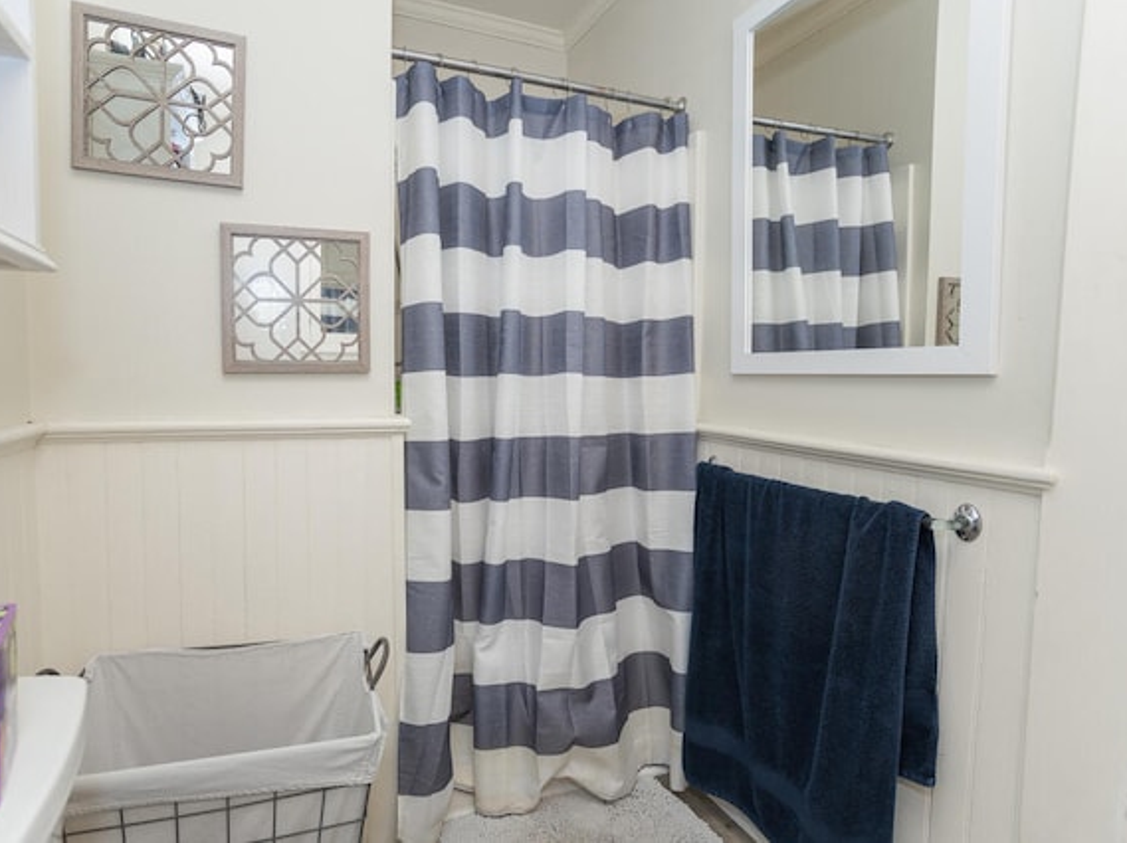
Which of the curtain rod at pixel (541, 80) and the gray fabric basket liner at pixel (228, 721) is at the front, depth-wise? Format: JSON
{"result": "gray fabric basket liner"}

Tell me the distance from the viewpoint to the surface at (817, 527). I need it in meters. Format: JSON
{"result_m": 1.38}

Let me know whether the surface at (1036, 541) is farther from the camera than 0.8 m. Format: JSON
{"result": true}

I'd like the distance from the camera to the surface at (482, 576). I need it in meters. Format: JSON
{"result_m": 1.65}

